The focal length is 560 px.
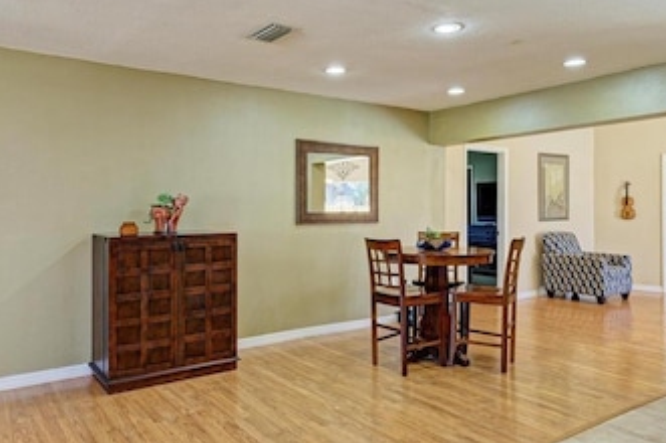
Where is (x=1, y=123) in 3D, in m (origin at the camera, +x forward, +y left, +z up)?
(3.97, 2.37, 0.70)

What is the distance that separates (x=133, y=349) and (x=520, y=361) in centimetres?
303

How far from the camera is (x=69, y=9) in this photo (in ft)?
10.3

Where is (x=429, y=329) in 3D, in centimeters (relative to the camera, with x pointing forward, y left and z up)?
(482, -83, -92)

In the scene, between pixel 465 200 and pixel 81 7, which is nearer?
pixel 81 7

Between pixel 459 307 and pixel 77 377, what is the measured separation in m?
3.09

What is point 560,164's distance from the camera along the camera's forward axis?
27.0 feet

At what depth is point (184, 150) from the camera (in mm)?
4798

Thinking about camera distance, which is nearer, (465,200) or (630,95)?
(630,95)

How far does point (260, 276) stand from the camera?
5280 millimetres

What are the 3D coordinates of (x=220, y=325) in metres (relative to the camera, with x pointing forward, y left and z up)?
(4.43, 0.89, -0.81)

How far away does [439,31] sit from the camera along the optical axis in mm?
3507

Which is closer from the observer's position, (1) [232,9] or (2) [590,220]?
(1) [232,9]

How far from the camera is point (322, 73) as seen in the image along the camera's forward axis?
4.65 meters

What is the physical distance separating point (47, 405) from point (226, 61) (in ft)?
8.93

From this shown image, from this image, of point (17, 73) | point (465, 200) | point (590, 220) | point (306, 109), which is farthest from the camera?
point (590, 220)

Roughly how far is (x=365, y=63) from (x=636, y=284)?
6183 mm

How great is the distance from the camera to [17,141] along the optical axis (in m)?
4.04

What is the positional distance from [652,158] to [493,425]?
6447 mm

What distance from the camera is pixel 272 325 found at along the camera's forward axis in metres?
5.35

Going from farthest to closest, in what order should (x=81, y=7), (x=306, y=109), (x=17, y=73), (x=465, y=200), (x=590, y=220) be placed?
(x=590, y=220) → (x=465, y=200) → (x=306, y=109) → (x=17, y=73) → (x=81, y=7)

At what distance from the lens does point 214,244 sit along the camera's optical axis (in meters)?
4.37

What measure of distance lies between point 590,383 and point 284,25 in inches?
129
